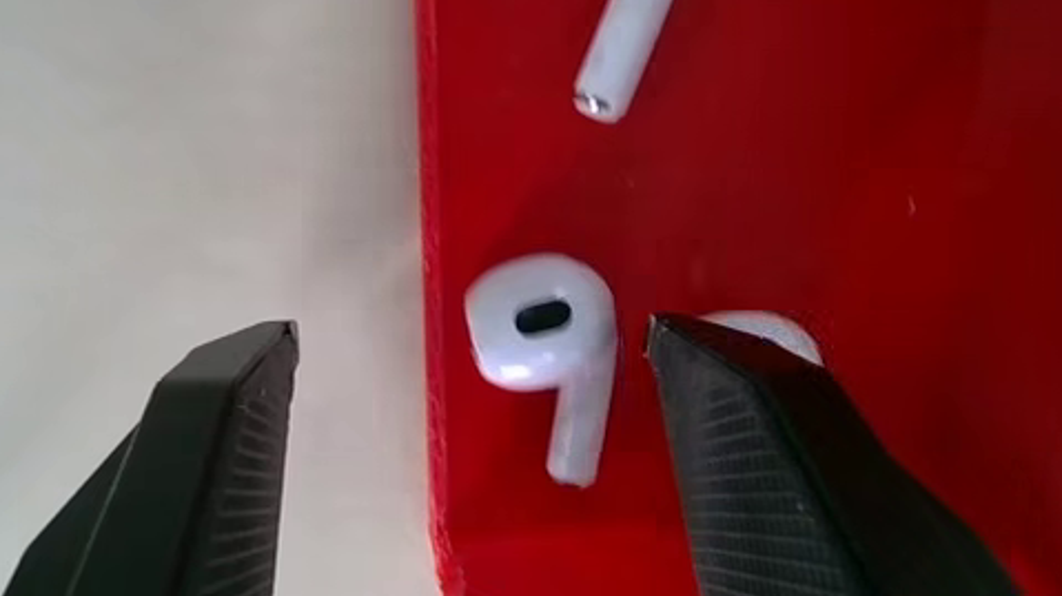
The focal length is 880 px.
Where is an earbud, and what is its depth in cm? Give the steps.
Location: (537, 329)
Endpoints: (482, 371), (615, 371)
Size in pixels = 615 - 482 = 133 px
Physical size ≈ 1.9 cm
Distance = focal length * physical size / size in pixels = 880 * 1.9 / 133 = 12.6 cm
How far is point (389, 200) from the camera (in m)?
0.13
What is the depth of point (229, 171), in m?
0.13
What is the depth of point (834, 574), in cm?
6.1
